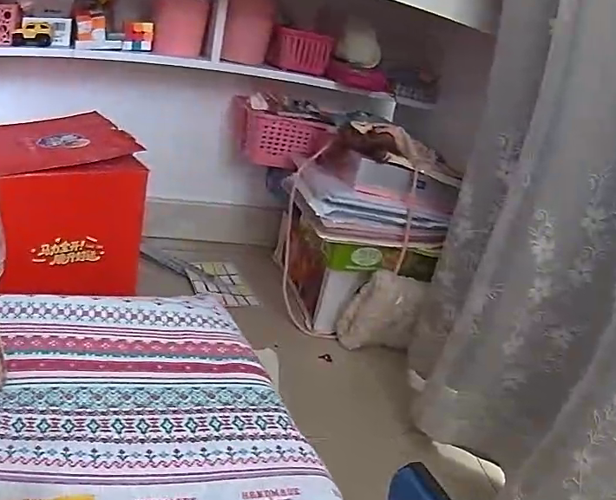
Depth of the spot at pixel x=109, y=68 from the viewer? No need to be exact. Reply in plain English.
Roughly 1046 millimetres from the viewpoint.
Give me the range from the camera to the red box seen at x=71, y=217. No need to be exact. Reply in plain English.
Maybe 773 millimetres.
